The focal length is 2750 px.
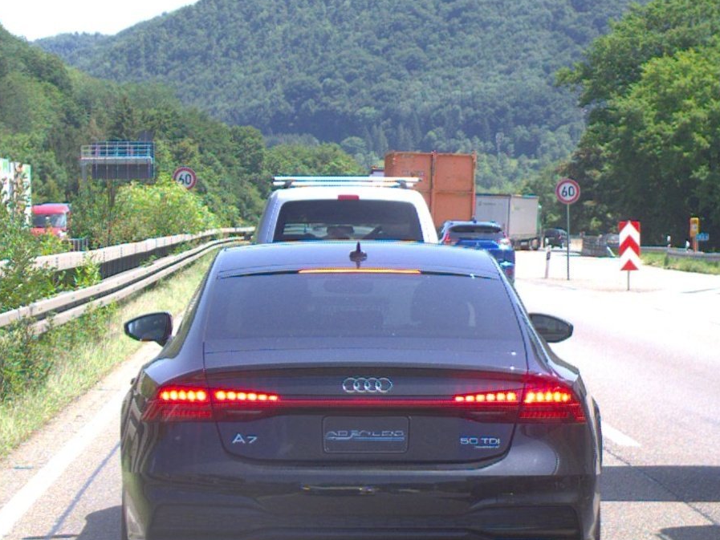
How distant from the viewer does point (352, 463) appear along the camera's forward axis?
32.0 feet

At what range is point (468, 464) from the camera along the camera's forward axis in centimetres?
965

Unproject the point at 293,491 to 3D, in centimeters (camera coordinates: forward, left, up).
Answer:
(973, 24, -78)

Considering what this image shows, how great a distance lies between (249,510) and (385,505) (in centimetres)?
53

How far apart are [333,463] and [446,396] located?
47cm

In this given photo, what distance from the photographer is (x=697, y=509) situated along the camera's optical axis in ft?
48.6

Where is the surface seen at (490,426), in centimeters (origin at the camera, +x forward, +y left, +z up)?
(973, -46, -55)

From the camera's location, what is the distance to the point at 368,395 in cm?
969

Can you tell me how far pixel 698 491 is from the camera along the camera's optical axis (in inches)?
626

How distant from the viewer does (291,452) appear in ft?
31.8

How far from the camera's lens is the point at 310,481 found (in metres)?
9.65

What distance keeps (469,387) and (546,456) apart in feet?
1.19

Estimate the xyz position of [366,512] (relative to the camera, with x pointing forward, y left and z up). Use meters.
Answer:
(9.65, -0.02, -0.84)

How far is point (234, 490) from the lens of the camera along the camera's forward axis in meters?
9.67

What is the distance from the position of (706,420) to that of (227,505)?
12319mm

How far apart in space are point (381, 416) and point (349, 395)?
15cm

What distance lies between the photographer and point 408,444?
978 cm
